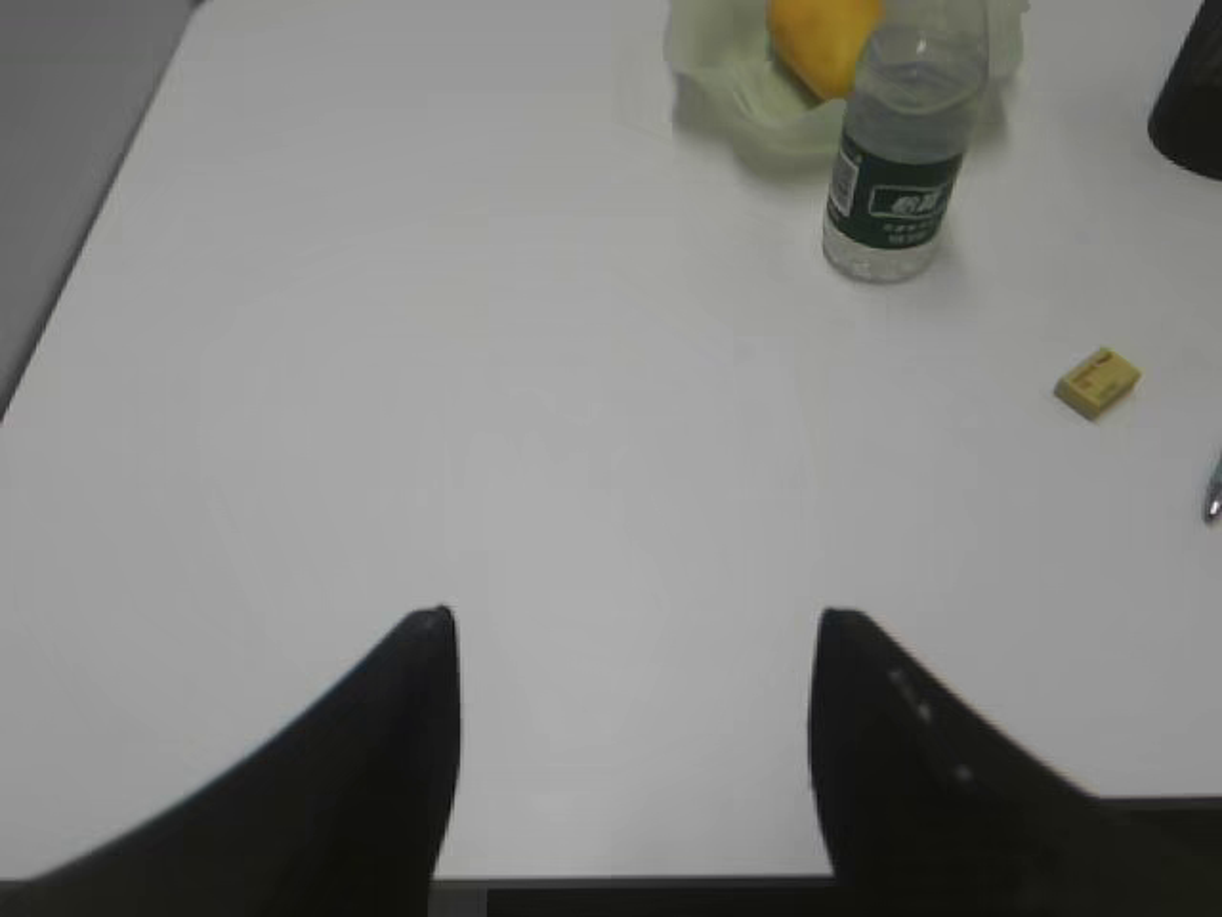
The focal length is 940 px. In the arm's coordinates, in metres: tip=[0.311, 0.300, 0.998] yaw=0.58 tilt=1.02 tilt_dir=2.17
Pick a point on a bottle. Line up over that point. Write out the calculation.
Bottle: at (923, 67)
Going straight down, the gripper lands: below the picture
Error right in the picture ≈ 0.124 m
Error up in the picture ≈ 0.322 m
Picture right, in the arm's axes = (cos(yaw), sin(yaw)) = (cos(0.58), sin(0.58)) = (0.836, 0.548)
Picture up, in the arm's axes = (-sin(yaw), cos(yaw)) = (-0.548, 0.836)
Move = error right · picture right + error up · picture up = 0.124 · (0.836, 0.548) + 0.322 · (-0.548, 0.836) = (-0.073, 0.337) m
New position = tip + move = (0.311, 0.300) + (-0.073, 0.337) = (0.238, 0.637) m
Distance to move = √((-0.073)² + 0.337²) = 0.345 m
Lined up before moving (within 0.02 m)? 0.345 ≥ 0.02, so no
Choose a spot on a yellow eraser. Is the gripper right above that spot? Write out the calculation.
Yellow eraser: at (1104, 377)
Going straight down, the gripper lands: below the picture
Error right in the picture ≈ 0.217 m
Error up in the picture ≈ 0.239 m
Picture right, in the arm's axes = (cos(yaw), sin(yaw)) = (cos(0.58), sin(0.58)) = (0.836, 0.548)
Picture up, in the arm's axes = (-sin(yaw), cos(yaw)) = (-0.548, 0.836)
Move = error right · picture right + error up · picture up = 0.217 · (0.836, 0.548) + 0.239 · (-0.548, 0.836) = (0.050, 0.319) m
New position = tip + move = (0.311, 0.300) + (0.050, 0.319) = (0.361, 0.619) m
Distance to move = √(0.050² + 0.319²) = 0.323 m
Lined up (within 0.02 m)? 0.323 ≥ 0.02, so no
